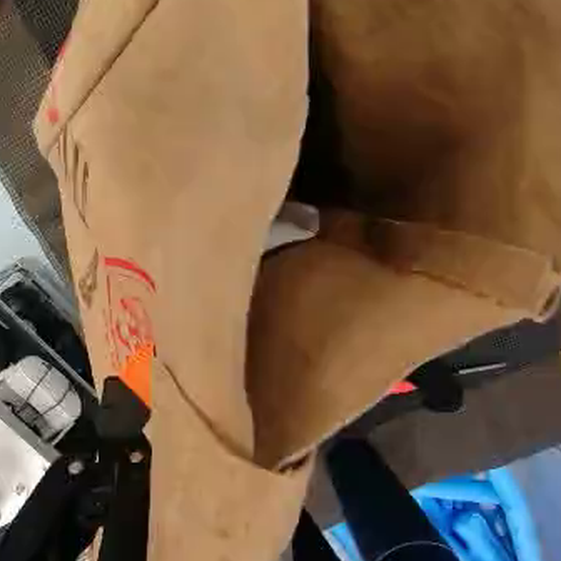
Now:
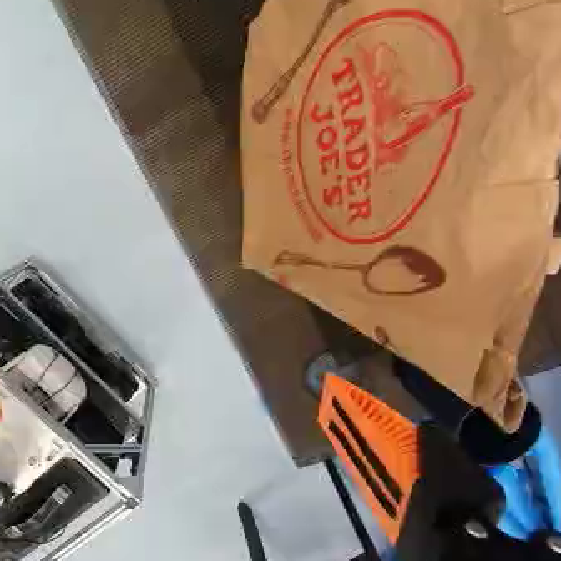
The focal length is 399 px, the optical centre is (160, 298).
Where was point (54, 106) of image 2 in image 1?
hidden
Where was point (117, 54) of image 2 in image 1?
[18, 144]
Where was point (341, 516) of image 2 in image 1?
hidden
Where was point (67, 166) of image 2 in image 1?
hidden
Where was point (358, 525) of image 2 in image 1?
out of view
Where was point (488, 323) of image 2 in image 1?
out of view
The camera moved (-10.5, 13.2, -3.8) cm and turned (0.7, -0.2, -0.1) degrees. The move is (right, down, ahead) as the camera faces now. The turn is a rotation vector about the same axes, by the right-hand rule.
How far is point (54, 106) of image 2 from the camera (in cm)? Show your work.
Same point in image 1: hidden, so can't triangulate
Estimated depth ≈ 108.8 cm
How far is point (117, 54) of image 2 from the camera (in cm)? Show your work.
Same point in image 1: (18, 144)
Lens distortion: small
Without the rotation = (18, 144) rotated by (-0.7, 0.2, 0.1) degrees = (20, 150)
Disparity in x = 20 − 117 = -97 px
Pixels from centre = 20 − 160 = -140 px
Depth = (focal length × move right − pixels from centre × move ahead) / disparity = (399 × (-10.5) − (-140) × (-3.8)) / (-97) = (-4189.5 − 532) / (-97) = -4721.5 / (-97) = 48.7 cm
